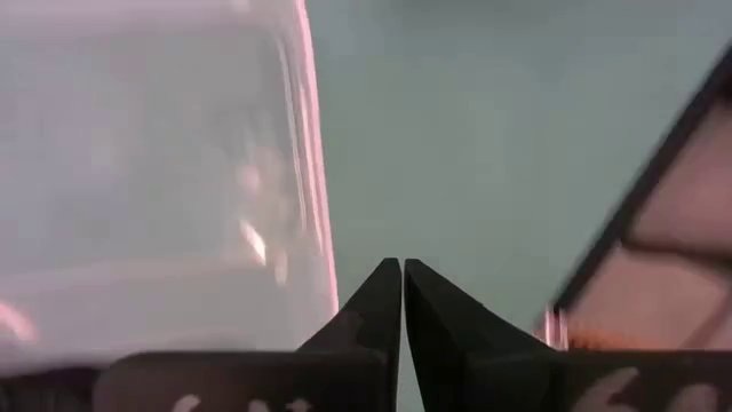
How far apart, point to point, are the point at column 450, row 29 and the point at column 540, row 205?
1: 5 cm 2: 7 cm 3: 3 cm 4: 12 cm
4
How far from the camera would you say the point at column 540, row 205 is?
1: 22 cm 2: 13 cm
1
Which one's further back, the point at column 466, row 337 or the point at column 127, row 53?
1: the point at column 127, row 53 2: the point at column 466, row 337
1
So how far away from us is the point at column 224, row 219 in this picture?
1: 39 cm 2: 19 cm
2
